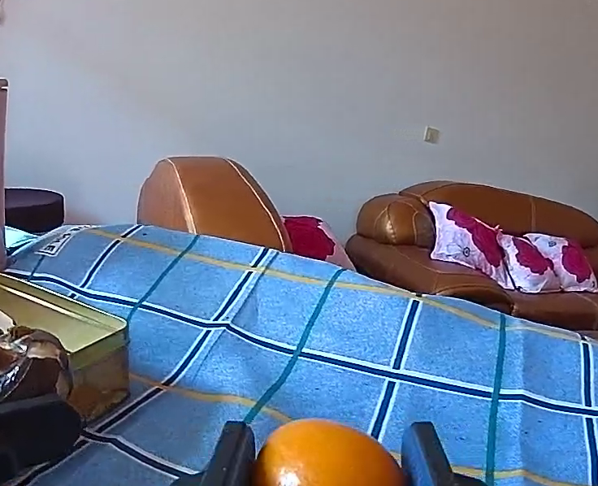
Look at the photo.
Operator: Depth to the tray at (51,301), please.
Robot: 35.1 centimetres
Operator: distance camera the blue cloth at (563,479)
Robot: 26.1 centimetres
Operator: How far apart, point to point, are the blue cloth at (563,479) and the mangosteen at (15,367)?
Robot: 31.0 centimetres
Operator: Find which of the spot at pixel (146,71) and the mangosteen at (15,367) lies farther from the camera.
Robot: The spot at pixel (146,71)
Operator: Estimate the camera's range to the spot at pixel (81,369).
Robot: 26.8 centimetres
